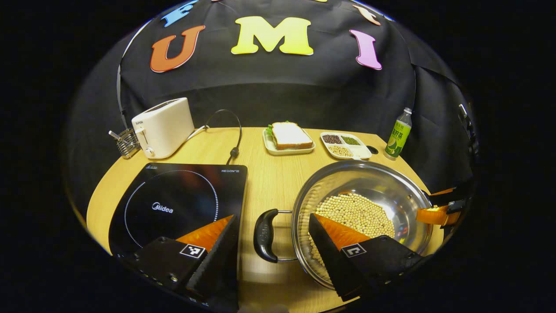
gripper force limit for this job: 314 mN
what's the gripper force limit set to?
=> 314 mN
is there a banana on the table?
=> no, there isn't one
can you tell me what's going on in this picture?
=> a gripper with orange and black fingers is over a wooden table set with kitchen things and food, with a black cloth and colourful letters behind.
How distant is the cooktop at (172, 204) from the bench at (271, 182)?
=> 0.198 meters.
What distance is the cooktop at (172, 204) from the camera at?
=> 0.161 meters.
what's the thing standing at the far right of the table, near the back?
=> a green bottle
